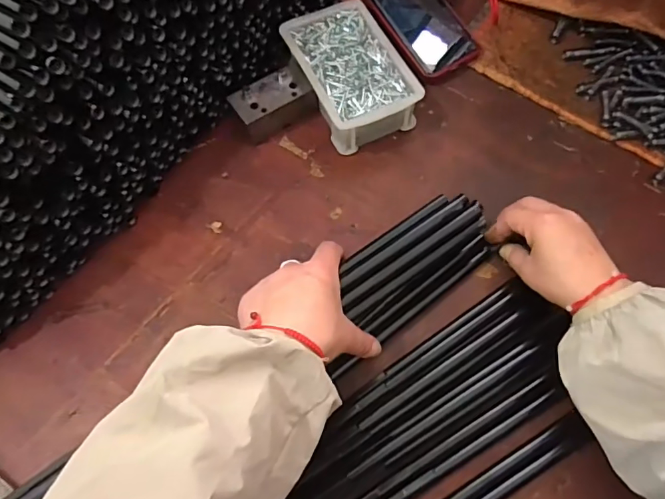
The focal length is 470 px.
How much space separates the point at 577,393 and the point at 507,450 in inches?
3.45

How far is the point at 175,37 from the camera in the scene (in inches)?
16.44

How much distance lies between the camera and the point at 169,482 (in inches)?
9.24

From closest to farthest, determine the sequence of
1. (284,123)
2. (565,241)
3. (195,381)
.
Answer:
(195,381), (565,241), (284,123)

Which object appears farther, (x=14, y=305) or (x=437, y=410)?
(x=14, y=305)

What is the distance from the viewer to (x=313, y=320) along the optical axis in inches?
12.76

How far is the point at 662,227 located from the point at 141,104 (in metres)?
0.502

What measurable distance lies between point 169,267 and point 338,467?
0.232m

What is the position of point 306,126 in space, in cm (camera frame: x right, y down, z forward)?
(-2.4, -13.0, 50.4)

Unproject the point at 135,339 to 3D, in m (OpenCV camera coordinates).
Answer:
(-0.168, 0.078, 0.431)

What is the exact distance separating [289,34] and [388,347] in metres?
0.330

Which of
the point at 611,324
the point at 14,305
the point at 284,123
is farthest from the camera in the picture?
the point at 284,123

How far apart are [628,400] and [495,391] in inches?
4.57

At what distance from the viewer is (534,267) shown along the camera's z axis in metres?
0.368

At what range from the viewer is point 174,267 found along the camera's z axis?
1.487 ft

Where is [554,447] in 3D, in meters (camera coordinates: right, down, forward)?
(0.184, 0.163, 0.369)

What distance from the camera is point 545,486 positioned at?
363 millimetres

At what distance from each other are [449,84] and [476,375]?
31.8 centimetres

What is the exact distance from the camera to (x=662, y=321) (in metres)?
0.288

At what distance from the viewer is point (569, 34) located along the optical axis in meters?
0.533

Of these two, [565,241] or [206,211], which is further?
[206,211]

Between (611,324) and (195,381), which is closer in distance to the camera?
(195,381)

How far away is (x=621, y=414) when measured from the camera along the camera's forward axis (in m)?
0.300
